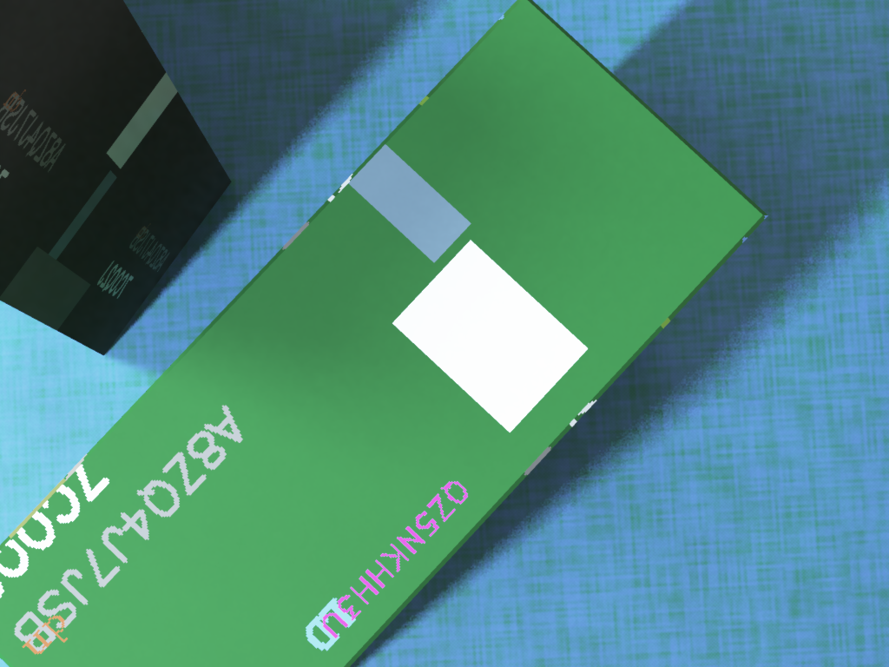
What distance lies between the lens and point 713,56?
0.613 meters

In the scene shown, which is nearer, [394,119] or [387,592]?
[387,592]

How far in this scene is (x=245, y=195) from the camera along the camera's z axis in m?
0.609

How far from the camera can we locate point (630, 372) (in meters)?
0.605

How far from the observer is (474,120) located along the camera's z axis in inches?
15.45

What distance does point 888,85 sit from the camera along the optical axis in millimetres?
613

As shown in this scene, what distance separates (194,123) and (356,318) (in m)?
0.148

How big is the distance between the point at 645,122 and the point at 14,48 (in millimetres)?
116

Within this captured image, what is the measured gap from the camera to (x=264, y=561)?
0.385m

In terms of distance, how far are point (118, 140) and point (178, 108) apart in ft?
0.109

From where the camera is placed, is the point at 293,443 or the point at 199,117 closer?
the point at 293,443

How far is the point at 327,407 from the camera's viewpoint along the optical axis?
38.7cm

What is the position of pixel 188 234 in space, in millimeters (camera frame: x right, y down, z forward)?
(-73, -28, 602)

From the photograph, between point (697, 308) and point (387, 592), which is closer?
point (387, 592)

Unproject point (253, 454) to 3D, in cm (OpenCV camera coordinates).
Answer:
(-3.5, 2.2, 38.6)

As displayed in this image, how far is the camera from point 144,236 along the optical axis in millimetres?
552

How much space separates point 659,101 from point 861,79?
0.059 m

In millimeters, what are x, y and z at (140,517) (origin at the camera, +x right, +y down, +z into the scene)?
(-56, 34, 385)

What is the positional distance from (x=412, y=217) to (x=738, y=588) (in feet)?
0.804

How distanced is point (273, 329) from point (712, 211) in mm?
84

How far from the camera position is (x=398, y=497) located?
0.386 m
